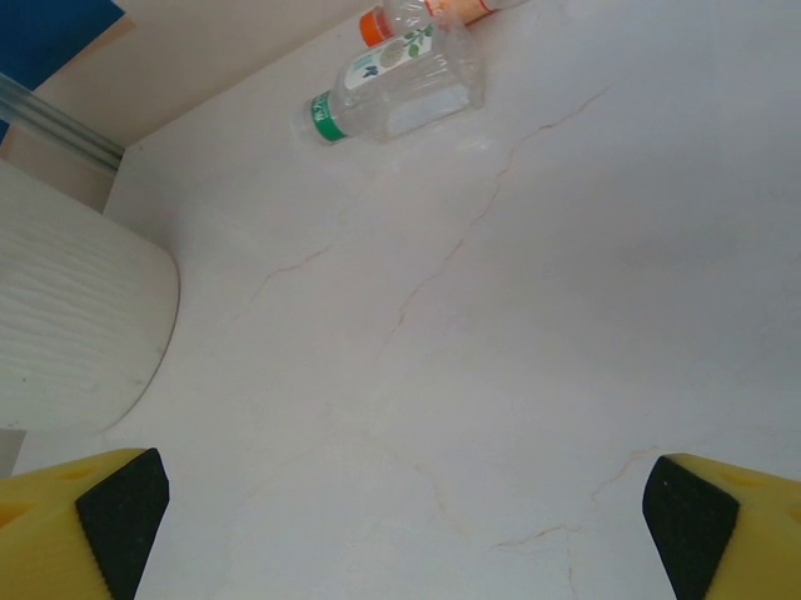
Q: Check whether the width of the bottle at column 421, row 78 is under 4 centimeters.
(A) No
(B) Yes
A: A
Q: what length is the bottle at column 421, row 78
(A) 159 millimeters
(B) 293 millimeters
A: A
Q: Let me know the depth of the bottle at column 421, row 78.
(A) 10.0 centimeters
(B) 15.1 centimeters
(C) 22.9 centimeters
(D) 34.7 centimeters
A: D
